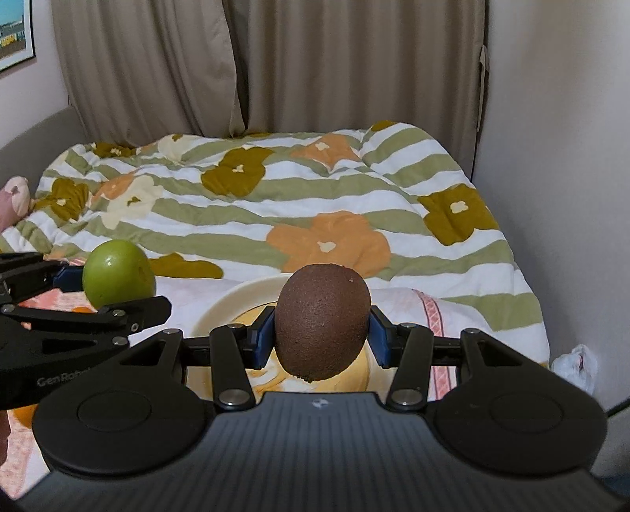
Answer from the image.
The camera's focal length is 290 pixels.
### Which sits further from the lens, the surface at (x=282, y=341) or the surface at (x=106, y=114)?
surface at (x=106, y=114)

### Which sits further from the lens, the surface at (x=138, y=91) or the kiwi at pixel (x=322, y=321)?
surface at (x=138, y=91)

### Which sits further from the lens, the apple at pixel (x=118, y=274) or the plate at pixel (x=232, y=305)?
plate

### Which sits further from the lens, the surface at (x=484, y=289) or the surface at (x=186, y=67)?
surface at (x=186, y=67)

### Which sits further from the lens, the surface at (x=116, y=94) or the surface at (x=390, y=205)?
surface at (x=116, y=94)

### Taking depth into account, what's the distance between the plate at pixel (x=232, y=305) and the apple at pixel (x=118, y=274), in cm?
18

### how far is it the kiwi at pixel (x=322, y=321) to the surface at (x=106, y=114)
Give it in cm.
178

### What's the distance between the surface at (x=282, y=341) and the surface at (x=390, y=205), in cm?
65

